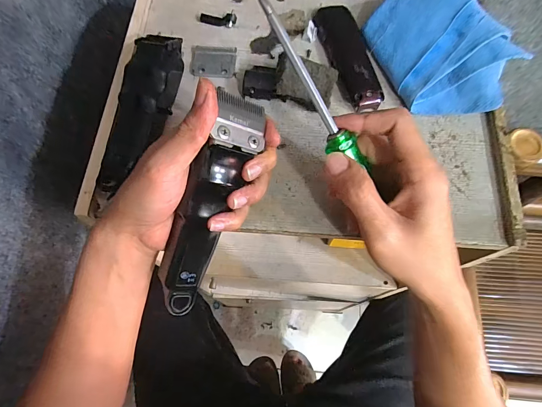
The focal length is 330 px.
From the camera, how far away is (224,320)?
3.610ft

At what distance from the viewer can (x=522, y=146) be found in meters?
0.59

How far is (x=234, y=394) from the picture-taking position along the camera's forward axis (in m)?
0.50

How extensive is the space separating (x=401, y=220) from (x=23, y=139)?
1.462ft

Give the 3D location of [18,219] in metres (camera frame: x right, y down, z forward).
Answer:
(-0.309, 0.021, 0.404)

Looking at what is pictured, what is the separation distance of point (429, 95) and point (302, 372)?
0.85 metres

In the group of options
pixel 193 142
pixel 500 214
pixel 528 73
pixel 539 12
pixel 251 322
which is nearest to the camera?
pixel 193 142

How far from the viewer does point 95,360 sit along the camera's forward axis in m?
0.28

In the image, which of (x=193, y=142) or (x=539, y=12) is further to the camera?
(x=539, y=12)

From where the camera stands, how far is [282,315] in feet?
3.68

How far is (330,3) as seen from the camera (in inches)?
15.52

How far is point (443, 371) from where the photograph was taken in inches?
10.80

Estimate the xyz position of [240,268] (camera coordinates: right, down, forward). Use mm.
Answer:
(-52, 113, 553)

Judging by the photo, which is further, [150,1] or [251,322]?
[251,322]

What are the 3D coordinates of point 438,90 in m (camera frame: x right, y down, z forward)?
(0.169, -0.112, 0.334)

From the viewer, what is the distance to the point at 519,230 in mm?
281

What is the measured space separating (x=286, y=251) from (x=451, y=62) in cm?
36.4

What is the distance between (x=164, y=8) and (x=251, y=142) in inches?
10.38

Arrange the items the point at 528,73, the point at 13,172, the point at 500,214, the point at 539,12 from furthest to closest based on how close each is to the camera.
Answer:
the point at 528,73 > the point at 539,12 > the point at 13,172 > the point at 500,214

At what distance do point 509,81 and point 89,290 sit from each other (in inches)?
26.04

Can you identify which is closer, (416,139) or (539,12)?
(416,139)

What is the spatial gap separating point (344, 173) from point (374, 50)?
0.20 meters

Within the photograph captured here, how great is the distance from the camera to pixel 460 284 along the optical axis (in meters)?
0.24
